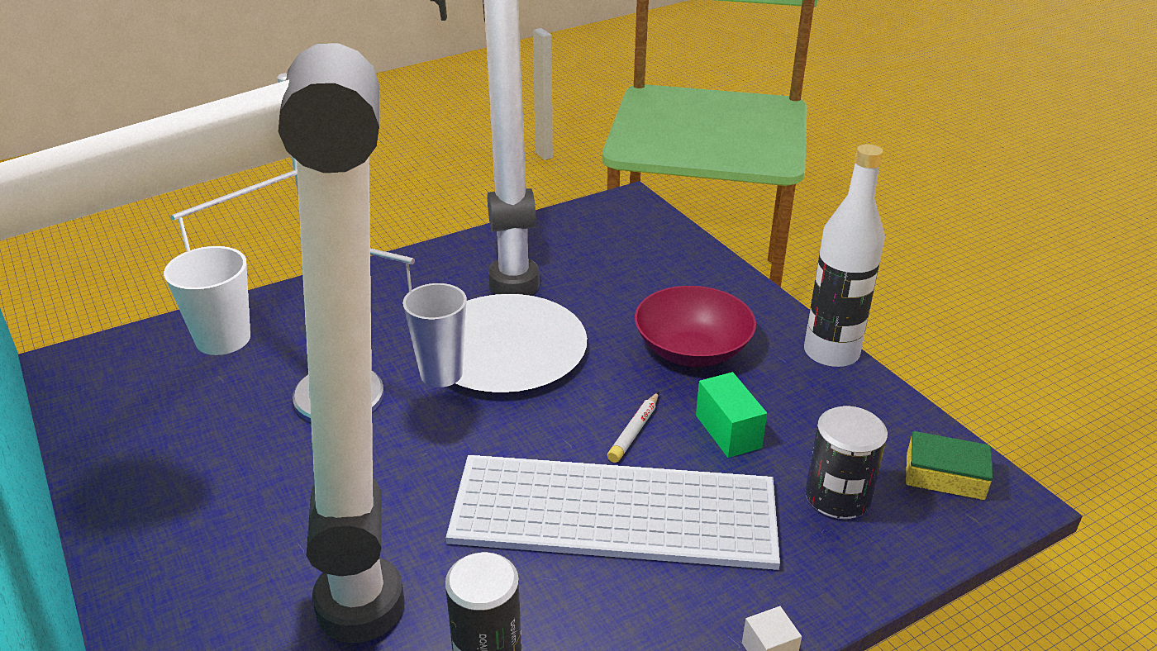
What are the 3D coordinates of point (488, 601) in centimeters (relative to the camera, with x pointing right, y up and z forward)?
(-8.0, -24.3, 90.3)

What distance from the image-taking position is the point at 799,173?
7.113 ft

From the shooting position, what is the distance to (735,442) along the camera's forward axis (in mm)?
1217

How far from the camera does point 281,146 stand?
2.347 ft

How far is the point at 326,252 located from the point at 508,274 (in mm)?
721

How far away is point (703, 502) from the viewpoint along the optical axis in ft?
3.758

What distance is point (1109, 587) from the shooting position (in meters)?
1.853

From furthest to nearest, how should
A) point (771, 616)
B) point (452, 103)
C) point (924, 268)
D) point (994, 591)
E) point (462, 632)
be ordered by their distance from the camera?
1. point (452, 103)
2. point (924, 268)
3. point (994, 591)
4. point (771, 616)
5. point (462, 632)

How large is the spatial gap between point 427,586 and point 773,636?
0.357 meters

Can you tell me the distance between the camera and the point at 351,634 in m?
1.000

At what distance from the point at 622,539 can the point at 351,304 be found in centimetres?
44.8

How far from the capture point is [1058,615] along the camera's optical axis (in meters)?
1.802

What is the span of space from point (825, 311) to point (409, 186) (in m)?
1.961

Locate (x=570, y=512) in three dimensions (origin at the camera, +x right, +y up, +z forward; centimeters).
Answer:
(-0.9, -20.8, 113.5)

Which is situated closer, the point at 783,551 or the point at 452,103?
the point at 783,551

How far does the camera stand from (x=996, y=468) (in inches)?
47.92

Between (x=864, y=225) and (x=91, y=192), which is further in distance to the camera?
(x=864, y=225)
